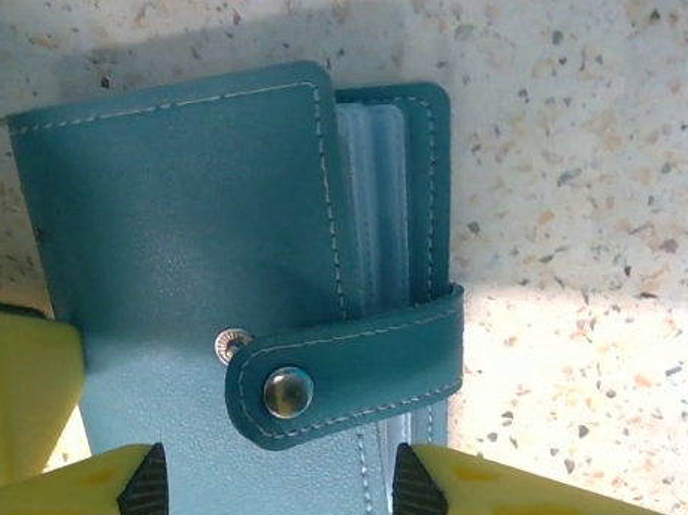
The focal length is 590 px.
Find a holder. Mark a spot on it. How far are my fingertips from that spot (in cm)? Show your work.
Where the fingertips would meet: pixel (280, 473), depth ≈ 9.3 cm
Holder: pixel (196, 251), depth ≈ 11.0 cm
Ahead = object depth - fingertip depth = 11.0 - 9.3 = 1.7 cm
Right of the fingertips ≈ -1.6 cm
Down from the fingertips ≈ -3.6 cm
Distance = sqrt(ahead^2 + right^2 + down^2) = sqrt(1.7^2 + (-1.6)^2 + (-3.6)^2) = 4.3 cm
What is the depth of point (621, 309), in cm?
12.9
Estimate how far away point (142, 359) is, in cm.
12.1
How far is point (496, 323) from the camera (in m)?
0.132
